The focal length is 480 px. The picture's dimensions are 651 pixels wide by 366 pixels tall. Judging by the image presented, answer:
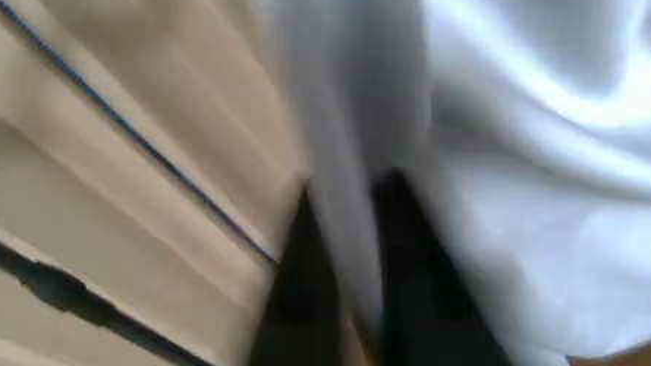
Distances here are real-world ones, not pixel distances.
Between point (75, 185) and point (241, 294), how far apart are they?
1.418 feet

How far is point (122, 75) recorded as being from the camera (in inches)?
24.22

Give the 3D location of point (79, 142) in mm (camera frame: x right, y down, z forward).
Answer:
(-347, -57, 656)

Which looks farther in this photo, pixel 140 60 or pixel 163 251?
pixel 163 251

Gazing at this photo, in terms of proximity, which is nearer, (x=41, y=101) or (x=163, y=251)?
(x=41, y=101)

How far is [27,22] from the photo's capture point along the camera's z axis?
54.0 cm

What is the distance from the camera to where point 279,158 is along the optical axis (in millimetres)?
811

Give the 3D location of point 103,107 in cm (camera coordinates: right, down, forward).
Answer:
(-30.6, -10.4, 64.3)

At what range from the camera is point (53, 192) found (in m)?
0.652

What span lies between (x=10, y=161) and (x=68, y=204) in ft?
0.321

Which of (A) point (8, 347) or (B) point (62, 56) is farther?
(A) point (8, 347)

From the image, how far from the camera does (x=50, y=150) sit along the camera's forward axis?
0.634 metres

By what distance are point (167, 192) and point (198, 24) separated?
0.918 ft

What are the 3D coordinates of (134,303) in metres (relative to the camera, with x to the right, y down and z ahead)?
(-0.349, 0.220, 0.841)

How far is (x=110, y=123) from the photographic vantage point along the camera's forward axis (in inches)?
26.31

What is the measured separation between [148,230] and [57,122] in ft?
0.771

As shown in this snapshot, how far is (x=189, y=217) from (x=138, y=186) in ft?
0.368

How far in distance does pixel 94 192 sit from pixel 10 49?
22.1 centimetres

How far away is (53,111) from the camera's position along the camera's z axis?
61.8cm

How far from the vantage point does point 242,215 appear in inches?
33.31

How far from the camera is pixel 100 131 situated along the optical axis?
0.670 meters
